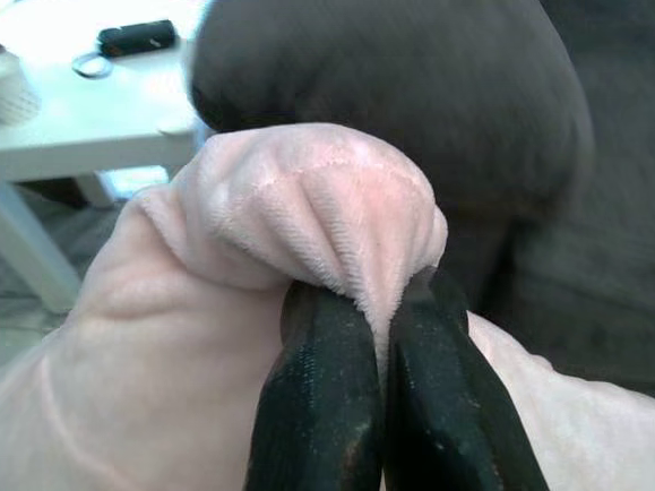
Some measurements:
Of the small white cup at column 5, row 87 and the soft pale pink plush pillow at column 253, row 244, the one farther from the camera is the small white cup.
In camera coordinates, the spot at column 248, row 205 has a depth of 3.1 in.
Measured from the camera, the farther of the spot at column 13, row 131 and the spot at column 545, row 191 is the spot at column 13, row 131.
The photo places the spot at column 132, row 413 at a depth of 4.5 in.
From the look of it, the spot at column 535, row 210 is 11.3 in from the camera.
As the crow flies, the soft pale pink plush pillow at column 253, row 244 to the small white cup at column 5, row 87 is 26.0 in.
From the lens, the spot at column 467, row 338 is about 2.7 in away.
From the lens, the spot at column 3, row 489 is about 4.7 in away.
